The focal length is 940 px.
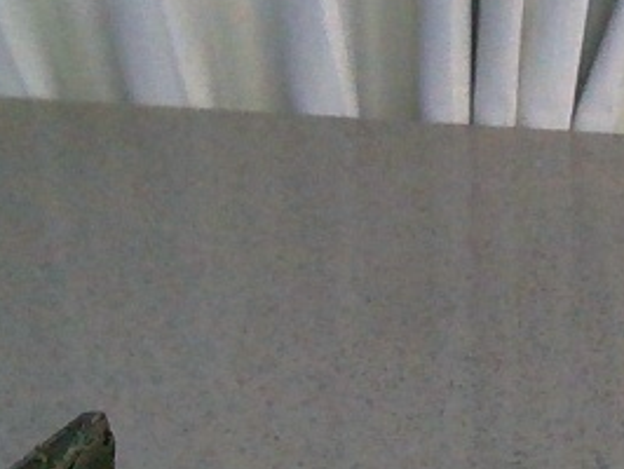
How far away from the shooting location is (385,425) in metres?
0.44

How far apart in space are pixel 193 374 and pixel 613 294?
0.23m

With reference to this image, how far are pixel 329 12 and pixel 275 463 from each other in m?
0.36

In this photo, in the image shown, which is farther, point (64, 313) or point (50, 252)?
point (50, 252)

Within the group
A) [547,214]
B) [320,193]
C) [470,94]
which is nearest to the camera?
[547,214]

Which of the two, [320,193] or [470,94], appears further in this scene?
[470,94]

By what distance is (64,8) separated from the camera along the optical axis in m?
0.77

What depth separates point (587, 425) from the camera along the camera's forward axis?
42.1 centimetres

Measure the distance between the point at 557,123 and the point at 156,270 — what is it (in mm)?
304

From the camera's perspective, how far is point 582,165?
63.4 cm

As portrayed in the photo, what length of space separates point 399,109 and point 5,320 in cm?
33.1

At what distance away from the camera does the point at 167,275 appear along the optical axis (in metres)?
0.56

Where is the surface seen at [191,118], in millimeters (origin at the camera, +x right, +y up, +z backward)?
(-93, 92, -753)

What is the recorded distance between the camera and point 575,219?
575 mm

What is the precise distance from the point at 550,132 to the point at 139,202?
0.30 m

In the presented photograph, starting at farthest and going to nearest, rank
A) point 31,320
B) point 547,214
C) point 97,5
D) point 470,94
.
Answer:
point 97,5 > point 470,94 > point 547,214 > point 31,320

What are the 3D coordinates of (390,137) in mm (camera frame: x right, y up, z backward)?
(60, 73, -696)

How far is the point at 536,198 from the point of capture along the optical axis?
602 mm

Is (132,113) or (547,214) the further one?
(132,113)

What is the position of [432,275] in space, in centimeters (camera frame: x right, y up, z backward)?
(7.1, -2.4, -53.8)

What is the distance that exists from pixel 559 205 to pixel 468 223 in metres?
0.06

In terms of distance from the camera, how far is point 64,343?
1.696 ft

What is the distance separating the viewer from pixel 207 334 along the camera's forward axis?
511 mm
